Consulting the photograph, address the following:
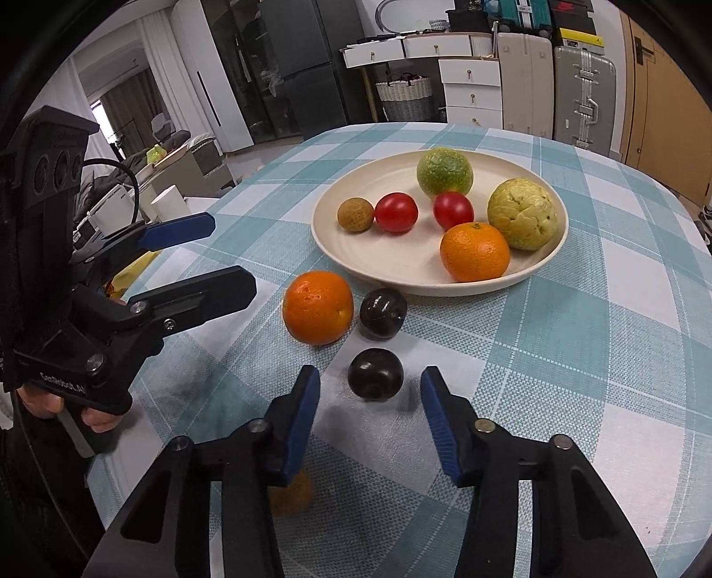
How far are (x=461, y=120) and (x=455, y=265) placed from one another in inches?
64.42

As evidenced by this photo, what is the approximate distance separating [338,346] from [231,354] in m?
0.08

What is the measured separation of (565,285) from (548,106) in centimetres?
151.0

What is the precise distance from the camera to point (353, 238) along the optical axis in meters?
0.21

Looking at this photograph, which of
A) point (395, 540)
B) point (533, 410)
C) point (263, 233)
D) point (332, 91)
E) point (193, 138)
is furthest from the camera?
point (332, 91)

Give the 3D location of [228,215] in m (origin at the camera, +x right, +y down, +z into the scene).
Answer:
(-0.187, -0.124, 0.315)

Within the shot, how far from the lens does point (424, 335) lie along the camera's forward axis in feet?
0.48

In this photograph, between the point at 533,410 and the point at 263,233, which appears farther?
the point at 263,233

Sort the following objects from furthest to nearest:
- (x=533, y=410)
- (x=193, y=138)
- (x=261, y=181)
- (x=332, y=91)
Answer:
(x=332, y=91) → (x=193, y=138) → (x=261, y=181) → (x=533, y=410)

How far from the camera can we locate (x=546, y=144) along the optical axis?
0.961 feet

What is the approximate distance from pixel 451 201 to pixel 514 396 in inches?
5.11

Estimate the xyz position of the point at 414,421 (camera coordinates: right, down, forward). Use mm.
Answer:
(21, 53, 119)

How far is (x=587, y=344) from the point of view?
11.7cm

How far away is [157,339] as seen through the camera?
76 millimetres

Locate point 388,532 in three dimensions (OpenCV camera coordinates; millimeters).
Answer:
(8, 96, 87)

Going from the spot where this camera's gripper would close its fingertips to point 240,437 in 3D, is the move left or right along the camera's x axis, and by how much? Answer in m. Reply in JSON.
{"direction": "left", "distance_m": 0.040}

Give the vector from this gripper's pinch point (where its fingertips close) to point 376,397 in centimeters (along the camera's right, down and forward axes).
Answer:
(0.2, 0.4, -1.0)

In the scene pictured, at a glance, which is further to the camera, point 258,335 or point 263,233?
point 263,233

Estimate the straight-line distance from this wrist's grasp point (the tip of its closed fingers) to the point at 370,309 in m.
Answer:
0.04

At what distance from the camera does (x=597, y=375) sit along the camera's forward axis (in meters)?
0.10

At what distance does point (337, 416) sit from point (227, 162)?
3.46 metres

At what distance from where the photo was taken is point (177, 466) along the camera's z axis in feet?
0.17

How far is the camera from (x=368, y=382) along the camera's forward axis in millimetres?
117

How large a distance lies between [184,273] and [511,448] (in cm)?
32.0

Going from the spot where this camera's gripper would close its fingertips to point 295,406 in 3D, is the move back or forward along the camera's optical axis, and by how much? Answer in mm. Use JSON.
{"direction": "back", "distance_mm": 40}

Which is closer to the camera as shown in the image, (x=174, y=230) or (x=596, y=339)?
(x=596, y=339)

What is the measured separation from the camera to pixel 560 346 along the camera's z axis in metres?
0.12
